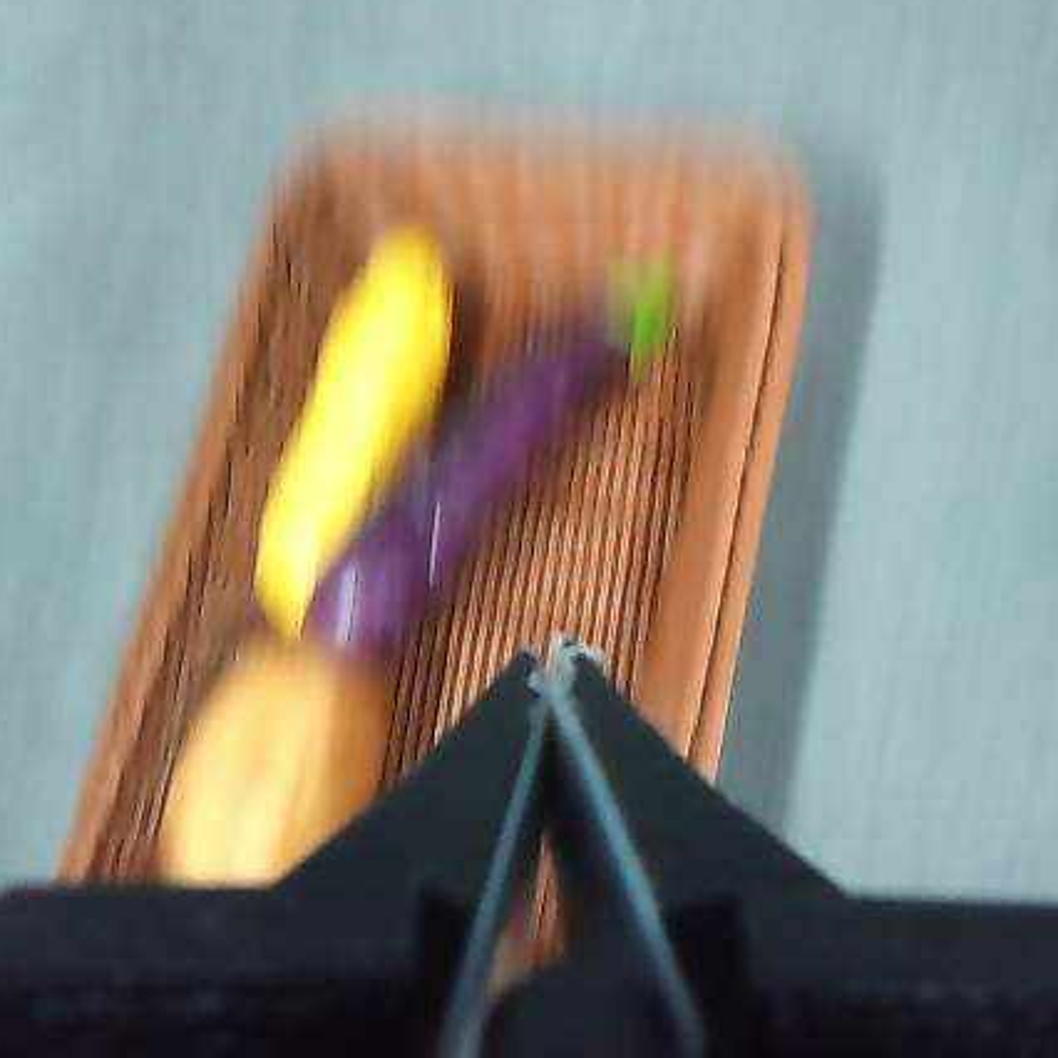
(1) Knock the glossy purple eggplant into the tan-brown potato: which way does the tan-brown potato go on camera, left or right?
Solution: left
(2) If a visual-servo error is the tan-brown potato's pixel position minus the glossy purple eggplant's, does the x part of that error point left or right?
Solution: left
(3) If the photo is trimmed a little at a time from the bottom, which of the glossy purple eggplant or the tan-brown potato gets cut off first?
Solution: the tan-brown potato
